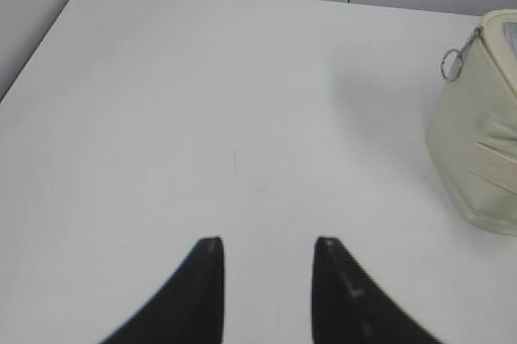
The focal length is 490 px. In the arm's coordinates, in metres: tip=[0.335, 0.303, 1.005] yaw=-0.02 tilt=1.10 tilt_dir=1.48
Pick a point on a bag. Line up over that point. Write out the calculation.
Bag: at (500, 153)
Spot straight below the gripper: below the image
Gap right in the image ≈ 0.203 m
Gap up in the image ≈ 0.194 m
Image right, in the arm's axes = (cos(yaw), sin(yaw)) = (cos(-0.02), sin(-0.02)) = (1.000, -0.020)
Image up, in the arm's axes = (-sin(yaw), cos(yaw)) = (0.020, 1.000)
Move = gap right · image right + gap up · image up = 0.203 · (1.000, -0.020) + 0.194 · (0.020, 1.000) = (0.207, 0.190) m
New position = tip + move = (0.335, 0.303) + (0.207, 0.190) = (0.542, 0.493) m
Distance to move = √(0.207² + 0.190²) = 0.281 m
Already lined up (within 0.02 m)? 0.281 ≥ 0.02, so no
